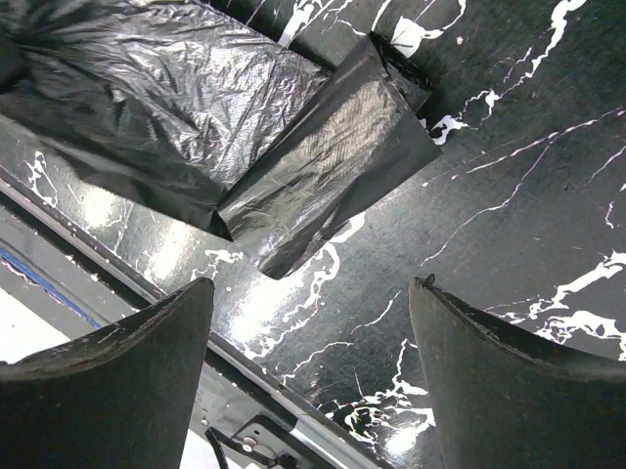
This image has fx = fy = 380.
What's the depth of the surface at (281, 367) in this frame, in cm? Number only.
31.1
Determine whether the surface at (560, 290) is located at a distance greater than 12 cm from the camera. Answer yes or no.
yes
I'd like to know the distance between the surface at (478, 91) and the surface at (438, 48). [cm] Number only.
2.6
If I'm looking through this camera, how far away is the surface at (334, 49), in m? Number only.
0.179
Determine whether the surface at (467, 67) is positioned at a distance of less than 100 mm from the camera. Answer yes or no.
no
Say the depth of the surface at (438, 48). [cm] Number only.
16.4
